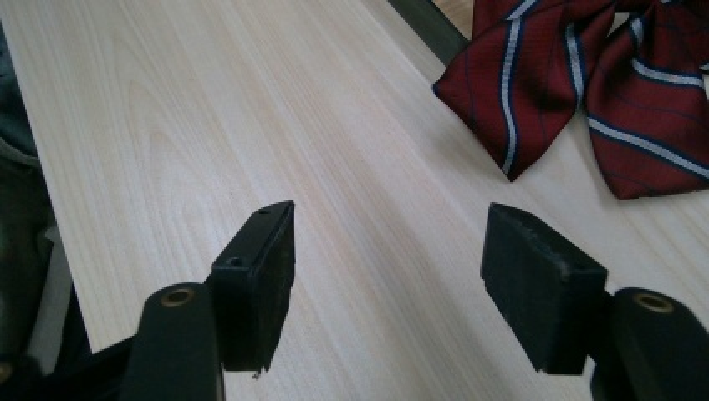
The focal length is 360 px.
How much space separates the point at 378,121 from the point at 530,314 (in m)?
0.135

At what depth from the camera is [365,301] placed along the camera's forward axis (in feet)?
0.550

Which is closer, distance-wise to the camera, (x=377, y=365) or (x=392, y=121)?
(x=377, y=365)

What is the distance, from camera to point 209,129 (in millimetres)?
207

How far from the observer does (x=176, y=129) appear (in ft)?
0.689

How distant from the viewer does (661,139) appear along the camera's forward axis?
0.523 ft

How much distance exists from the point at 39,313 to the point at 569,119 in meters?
0.357

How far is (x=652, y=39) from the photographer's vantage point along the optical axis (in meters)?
0.165

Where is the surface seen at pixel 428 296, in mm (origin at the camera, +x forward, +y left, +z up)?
(164, -34, -44)

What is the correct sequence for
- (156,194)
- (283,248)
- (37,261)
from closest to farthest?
(283,248), (156,194), (37,261)

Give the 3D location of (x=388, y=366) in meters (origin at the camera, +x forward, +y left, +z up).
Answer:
(0.158, -0.015, -0.073)

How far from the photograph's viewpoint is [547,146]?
16.9 cm

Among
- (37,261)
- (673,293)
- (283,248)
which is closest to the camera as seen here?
(283,248)

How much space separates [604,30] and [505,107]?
0.178ft

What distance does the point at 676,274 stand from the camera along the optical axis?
0.154m

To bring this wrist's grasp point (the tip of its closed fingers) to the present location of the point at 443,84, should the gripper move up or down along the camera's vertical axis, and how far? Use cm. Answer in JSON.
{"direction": "up", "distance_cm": 5.7}

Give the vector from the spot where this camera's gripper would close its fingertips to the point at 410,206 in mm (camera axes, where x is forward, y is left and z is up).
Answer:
(65, -19, 4)

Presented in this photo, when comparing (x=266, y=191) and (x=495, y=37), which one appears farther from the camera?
(x=266, y=191)

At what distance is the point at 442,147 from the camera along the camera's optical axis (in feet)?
0.604

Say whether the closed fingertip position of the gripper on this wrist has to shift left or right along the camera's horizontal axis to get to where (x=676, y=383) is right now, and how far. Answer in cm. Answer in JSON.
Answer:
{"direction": "right", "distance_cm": 3.5}

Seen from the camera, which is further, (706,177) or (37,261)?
(37,261)

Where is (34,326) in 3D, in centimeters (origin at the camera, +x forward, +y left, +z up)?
(25.4, 22.5, -8.9)

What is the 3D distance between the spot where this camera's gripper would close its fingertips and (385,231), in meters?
0.064

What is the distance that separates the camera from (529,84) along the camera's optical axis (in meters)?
0.163

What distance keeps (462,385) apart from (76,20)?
0.326 m

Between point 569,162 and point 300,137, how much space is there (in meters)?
0.135

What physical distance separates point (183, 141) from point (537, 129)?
187 millimetres
